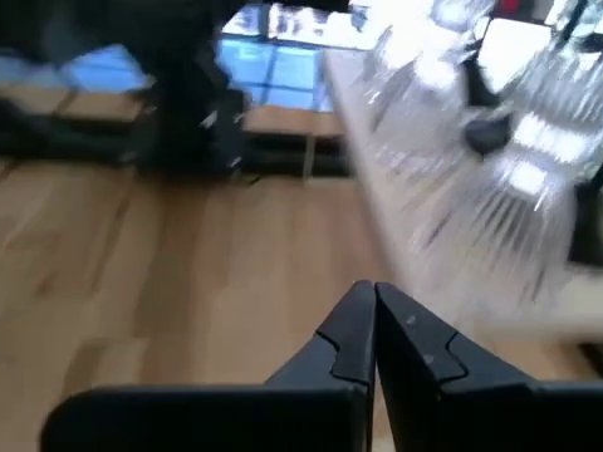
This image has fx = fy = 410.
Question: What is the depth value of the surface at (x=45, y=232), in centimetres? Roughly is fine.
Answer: The surface at (x=45, y=232) sits 38 centimetres from the camera.

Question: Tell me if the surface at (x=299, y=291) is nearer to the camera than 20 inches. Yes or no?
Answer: yes

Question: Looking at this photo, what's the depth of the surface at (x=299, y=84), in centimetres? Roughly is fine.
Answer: The surface at (x=299, y=84) is at a depth of 258 centimetres.

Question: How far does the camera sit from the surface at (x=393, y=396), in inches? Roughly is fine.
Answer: The surface at (x=393, y=396) appears at a camera distance of 3 inches.

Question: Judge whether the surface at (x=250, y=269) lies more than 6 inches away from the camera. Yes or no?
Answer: yes

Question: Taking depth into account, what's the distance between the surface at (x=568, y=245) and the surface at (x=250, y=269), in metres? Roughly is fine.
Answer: A string stretched from the surface at (x=568, y=245) to the surface at (x=250, y=269) would measure 0.25 metres.

